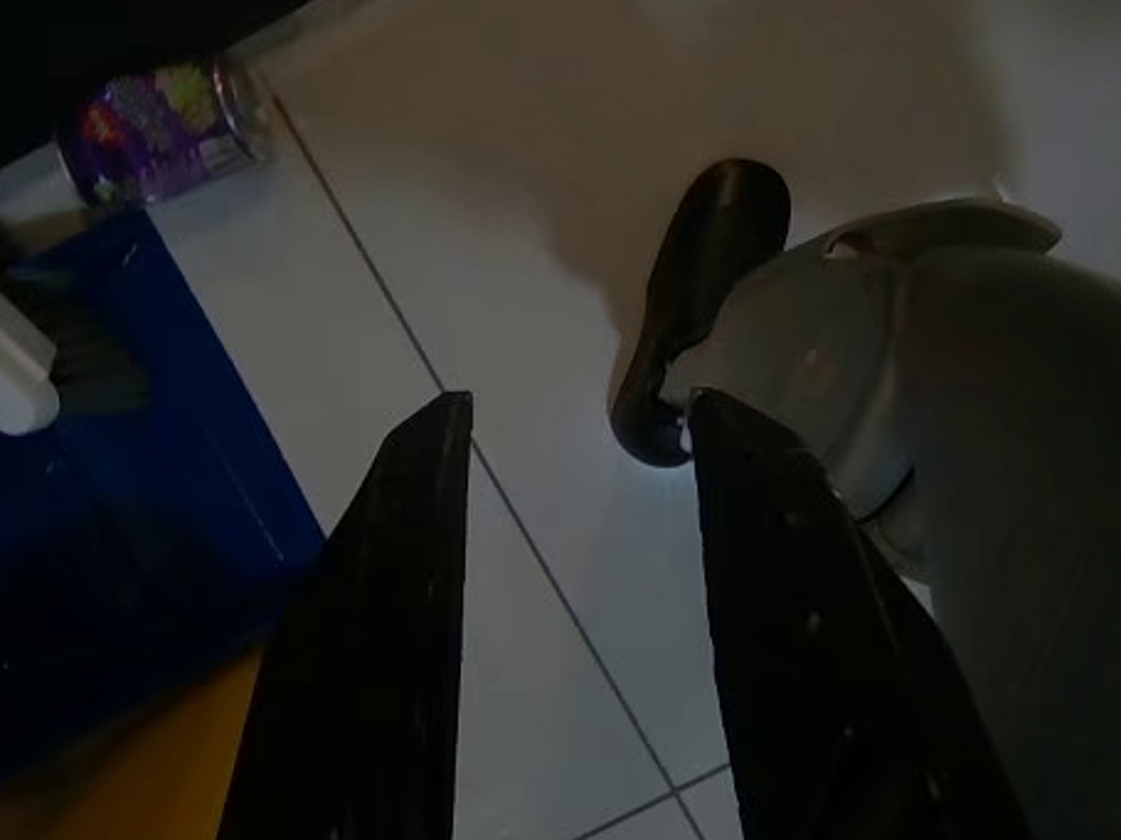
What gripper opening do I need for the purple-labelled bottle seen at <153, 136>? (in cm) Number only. 6.5
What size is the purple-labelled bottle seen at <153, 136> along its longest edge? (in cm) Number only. 10.4
